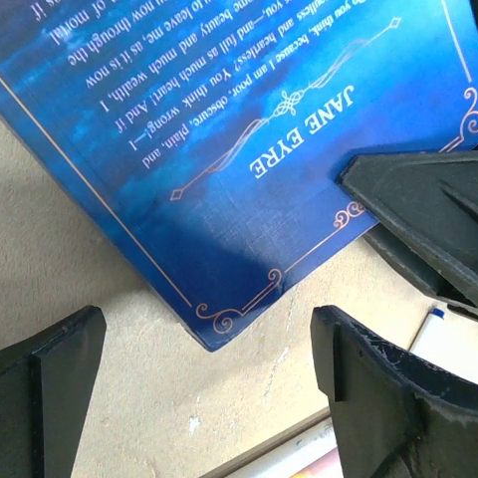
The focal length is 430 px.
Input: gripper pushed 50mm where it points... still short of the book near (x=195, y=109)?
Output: No
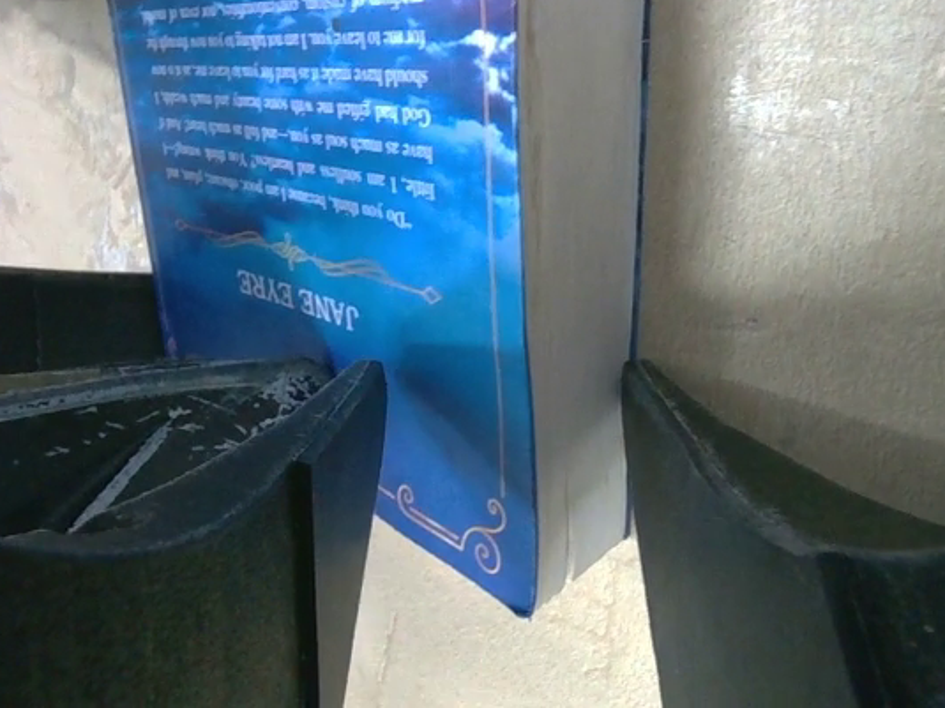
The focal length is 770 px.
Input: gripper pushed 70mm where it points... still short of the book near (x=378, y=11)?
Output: No
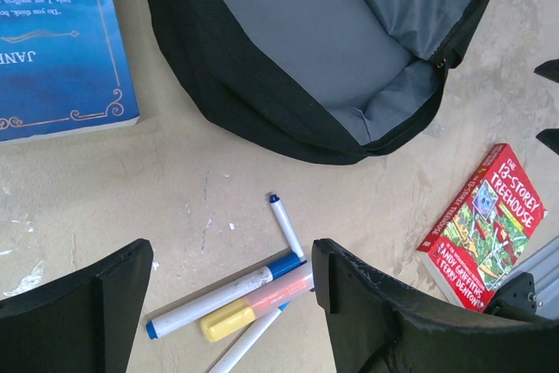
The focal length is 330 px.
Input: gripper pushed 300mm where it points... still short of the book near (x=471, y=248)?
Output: No
